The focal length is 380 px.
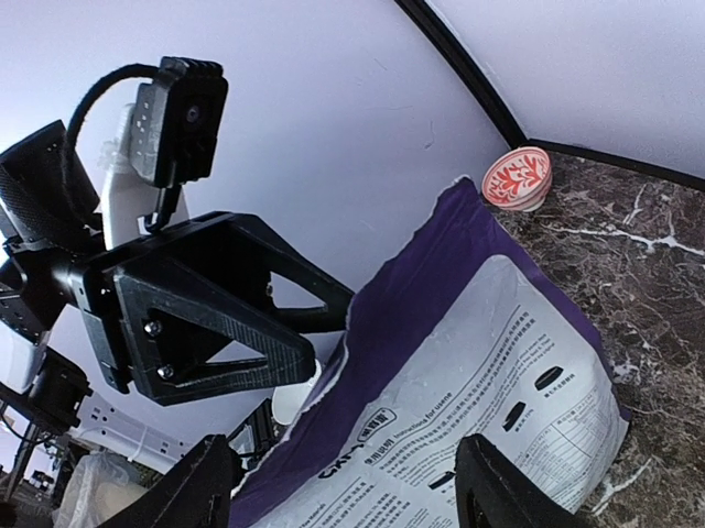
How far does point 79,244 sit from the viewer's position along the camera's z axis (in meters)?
0.178

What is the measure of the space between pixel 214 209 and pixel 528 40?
531mm

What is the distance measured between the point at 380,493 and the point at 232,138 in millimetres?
509

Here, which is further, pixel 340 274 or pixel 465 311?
pixel 340 274

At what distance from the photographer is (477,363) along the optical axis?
0.552 feet

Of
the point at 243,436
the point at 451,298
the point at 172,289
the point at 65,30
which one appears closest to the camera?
the point at 172,289

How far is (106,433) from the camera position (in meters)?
0.387

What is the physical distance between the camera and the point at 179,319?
141 mm

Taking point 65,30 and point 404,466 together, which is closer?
point 404,466

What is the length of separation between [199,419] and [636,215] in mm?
842

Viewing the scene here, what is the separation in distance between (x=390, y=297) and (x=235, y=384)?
0.236 ft

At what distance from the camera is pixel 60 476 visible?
2371 millimetres

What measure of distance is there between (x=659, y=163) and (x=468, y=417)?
47.0cm

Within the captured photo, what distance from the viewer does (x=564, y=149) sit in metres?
0.544

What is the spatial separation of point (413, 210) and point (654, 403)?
500mm

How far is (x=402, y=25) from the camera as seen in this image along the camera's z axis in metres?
0.539

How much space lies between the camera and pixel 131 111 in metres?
0.131

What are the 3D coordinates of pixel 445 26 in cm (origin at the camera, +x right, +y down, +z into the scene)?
(17.3, -39.9, 53.1)

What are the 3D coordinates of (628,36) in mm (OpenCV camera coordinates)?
(307, -245, 272)

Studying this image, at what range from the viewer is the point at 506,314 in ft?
0.549

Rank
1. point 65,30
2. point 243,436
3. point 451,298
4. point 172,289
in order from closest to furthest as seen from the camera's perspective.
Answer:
point 172,289, point 451,298, point 65,30, point 243,436

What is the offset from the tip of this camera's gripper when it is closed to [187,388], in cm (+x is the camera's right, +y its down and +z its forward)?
(-6.3, -0.2, 4.5)

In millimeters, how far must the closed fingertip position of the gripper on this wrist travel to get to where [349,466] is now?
98

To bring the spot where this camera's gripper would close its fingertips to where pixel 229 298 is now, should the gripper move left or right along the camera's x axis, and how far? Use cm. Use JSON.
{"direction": "left", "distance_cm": 4.0}

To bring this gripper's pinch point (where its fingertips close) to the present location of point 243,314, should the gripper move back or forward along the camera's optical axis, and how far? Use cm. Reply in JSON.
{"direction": "forward", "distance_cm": 3.2}

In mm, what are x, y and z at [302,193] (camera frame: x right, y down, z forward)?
(-64, -115, 595)

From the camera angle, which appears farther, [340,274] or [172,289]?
[340,274]
